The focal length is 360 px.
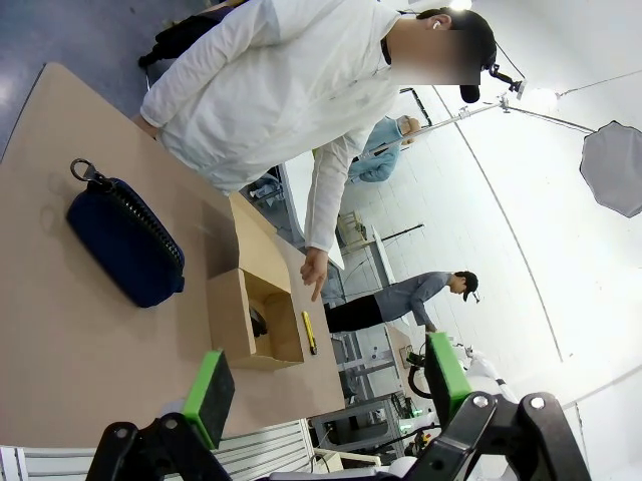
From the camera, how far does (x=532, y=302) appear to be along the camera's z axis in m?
3.75

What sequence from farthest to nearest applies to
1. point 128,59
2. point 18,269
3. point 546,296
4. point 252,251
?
point 546,296 → point 128,59 → point 252,251 → point 18,269

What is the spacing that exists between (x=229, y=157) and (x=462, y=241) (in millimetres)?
3986

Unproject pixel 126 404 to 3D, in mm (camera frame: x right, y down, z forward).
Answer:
(-275, 223, 426)

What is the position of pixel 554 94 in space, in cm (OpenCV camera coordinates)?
(296.4, -193.2, 370.3)

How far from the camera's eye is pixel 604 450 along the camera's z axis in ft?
8.86

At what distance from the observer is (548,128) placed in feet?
13.70

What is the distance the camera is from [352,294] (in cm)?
424.5

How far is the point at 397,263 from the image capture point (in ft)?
14.94

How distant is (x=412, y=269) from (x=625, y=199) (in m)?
2.93

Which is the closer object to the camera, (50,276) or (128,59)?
(50,276)

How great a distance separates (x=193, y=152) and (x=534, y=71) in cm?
492.1

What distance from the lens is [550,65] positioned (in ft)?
12.59

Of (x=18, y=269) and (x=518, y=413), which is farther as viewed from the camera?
(x=18, y=269)

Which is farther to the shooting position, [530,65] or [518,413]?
[530,65]

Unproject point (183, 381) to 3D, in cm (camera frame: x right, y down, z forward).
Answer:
(-23.6, 23.0, 55.7)

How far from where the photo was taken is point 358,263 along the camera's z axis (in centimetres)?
430.9

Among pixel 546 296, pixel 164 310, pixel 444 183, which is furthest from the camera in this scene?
pixel 444 183

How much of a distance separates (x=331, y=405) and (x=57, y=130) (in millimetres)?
1060

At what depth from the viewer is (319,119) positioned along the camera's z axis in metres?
0.85

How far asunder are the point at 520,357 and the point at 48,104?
443.8cm

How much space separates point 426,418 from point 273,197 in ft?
7.60

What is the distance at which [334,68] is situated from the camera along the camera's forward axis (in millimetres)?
733
